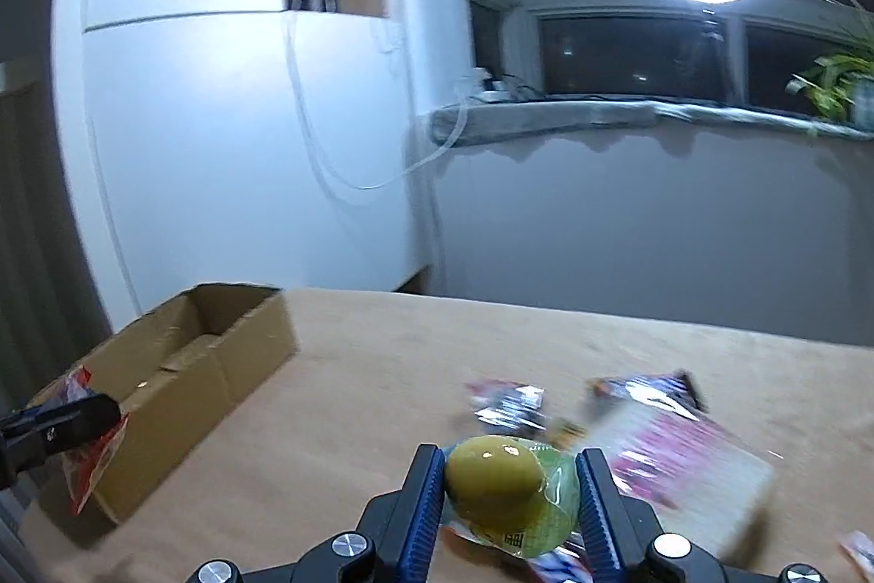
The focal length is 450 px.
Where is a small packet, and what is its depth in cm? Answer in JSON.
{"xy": [503, 406], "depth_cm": 28.4}
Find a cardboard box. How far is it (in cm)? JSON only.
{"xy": [209, 373], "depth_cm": 29.9}
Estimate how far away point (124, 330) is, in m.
0.345
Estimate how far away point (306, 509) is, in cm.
24.2
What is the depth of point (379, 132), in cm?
72.8
